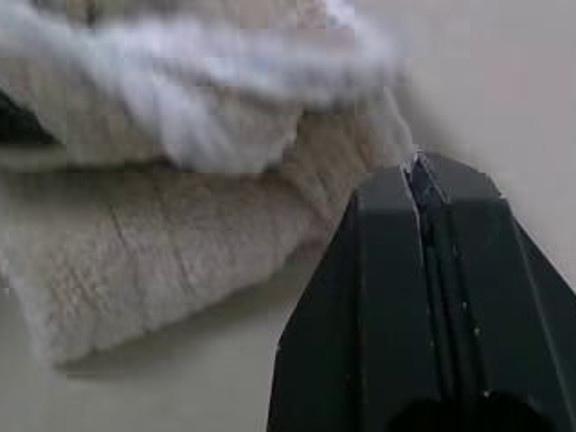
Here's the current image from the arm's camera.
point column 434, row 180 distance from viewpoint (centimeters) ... 8.2
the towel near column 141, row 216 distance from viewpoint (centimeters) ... 16.5
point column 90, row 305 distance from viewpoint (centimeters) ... 16.3
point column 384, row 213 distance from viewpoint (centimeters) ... 7.6
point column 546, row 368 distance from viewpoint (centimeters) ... 6.1
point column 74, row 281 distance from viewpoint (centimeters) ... 16.3
